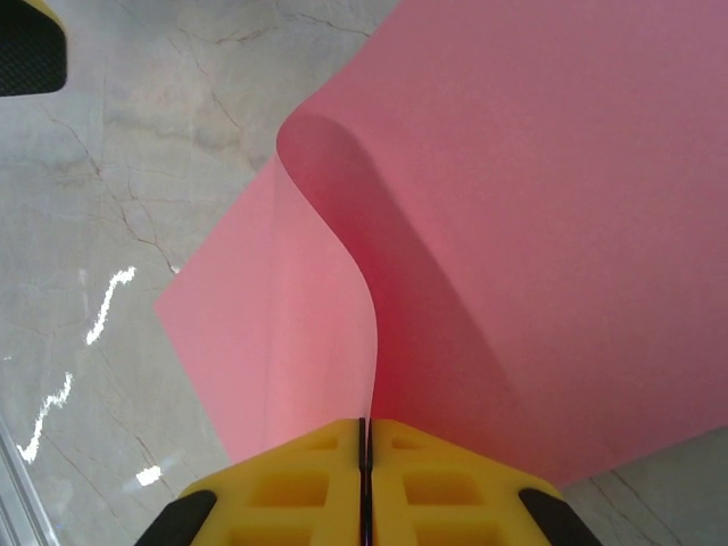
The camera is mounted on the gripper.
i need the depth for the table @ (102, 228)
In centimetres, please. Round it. 16cm
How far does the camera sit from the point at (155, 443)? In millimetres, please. 154mm
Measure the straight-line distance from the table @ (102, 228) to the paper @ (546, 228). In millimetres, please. 148mm
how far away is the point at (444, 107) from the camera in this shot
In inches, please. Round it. 4in
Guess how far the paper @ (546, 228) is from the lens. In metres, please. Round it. 0.08m
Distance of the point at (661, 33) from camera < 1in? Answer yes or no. No
